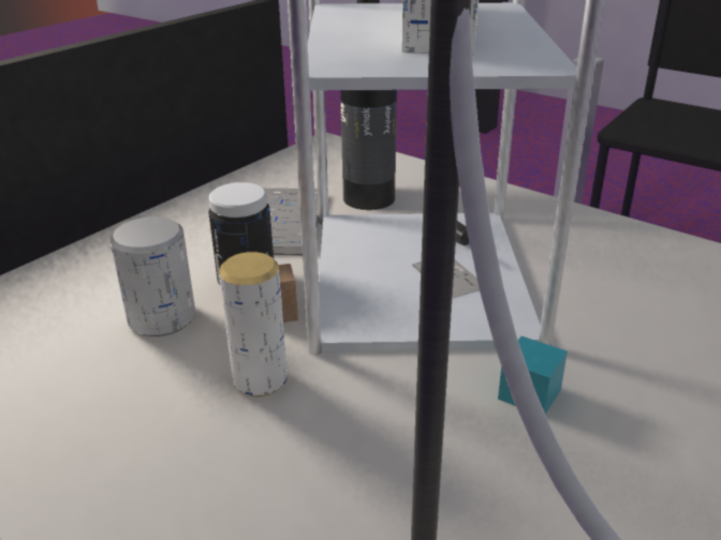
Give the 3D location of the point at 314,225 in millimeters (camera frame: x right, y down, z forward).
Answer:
(-42, -42, 700)

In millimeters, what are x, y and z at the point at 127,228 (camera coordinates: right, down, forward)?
(-242, -43, 782)

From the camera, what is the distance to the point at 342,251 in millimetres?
938

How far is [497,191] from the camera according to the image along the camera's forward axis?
100.2 centimetres

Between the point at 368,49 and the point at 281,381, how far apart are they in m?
0.33

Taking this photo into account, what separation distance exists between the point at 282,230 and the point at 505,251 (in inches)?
11.38

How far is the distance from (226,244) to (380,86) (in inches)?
11.46

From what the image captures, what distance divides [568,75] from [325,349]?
1.176ft

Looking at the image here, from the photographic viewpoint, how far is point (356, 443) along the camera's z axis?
2.183 ft

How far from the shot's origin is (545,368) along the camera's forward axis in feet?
2.23

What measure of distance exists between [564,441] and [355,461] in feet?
0.61

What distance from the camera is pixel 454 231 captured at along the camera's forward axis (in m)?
0.36

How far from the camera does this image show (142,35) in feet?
3.56

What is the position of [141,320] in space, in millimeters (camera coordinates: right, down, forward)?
(-231, 54, 792)

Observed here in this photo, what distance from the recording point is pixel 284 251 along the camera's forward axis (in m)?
0.95

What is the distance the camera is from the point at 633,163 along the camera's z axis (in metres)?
2.45

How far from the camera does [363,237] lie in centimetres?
96.8

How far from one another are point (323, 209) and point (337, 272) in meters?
0.15
